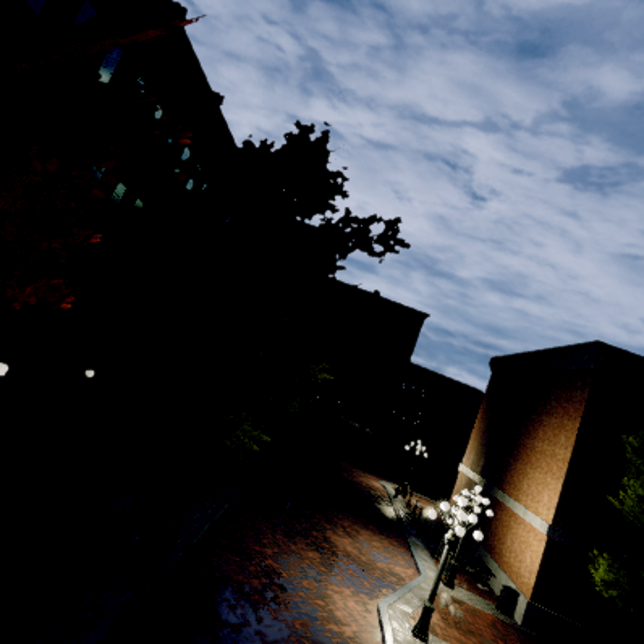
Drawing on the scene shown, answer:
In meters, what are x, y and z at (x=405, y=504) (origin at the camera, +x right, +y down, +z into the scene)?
(4.82, 10.76, 34.22)

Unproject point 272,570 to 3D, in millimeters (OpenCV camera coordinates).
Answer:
(-1491, 6734, 15420)

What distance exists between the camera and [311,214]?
11.7m

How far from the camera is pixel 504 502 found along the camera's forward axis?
83.9 ft

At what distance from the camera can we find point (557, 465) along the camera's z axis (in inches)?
856

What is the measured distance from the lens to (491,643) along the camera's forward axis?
1745 cm

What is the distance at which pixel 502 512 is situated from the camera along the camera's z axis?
25.7m

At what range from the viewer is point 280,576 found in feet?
50.0

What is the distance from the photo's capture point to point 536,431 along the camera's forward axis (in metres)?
24.9

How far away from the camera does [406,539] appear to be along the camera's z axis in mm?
25437

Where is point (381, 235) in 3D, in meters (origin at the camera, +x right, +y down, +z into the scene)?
(1.38, -2.19, 12.65)

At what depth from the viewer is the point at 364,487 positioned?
3431cm
